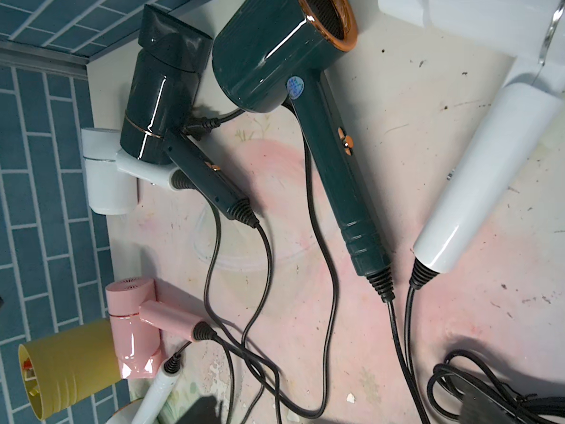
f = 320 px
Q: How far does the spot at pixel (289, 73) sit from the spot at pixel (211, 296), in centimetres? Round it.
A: 31 centimetres
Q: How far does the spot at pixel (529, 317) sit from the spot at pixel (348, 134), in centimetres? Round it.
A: 20 centimetres
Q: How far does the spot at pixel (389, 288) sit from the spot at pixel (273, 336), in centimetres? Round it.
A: 18 centimetres
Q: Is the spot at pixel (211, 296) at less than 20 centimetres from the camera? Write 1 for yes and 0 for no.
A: 0
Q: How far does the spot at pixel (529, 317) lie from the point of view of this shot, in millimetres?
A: 200 millimetres
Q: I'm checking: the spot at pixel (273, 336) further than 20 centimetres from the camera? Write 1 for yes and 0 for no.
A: 1
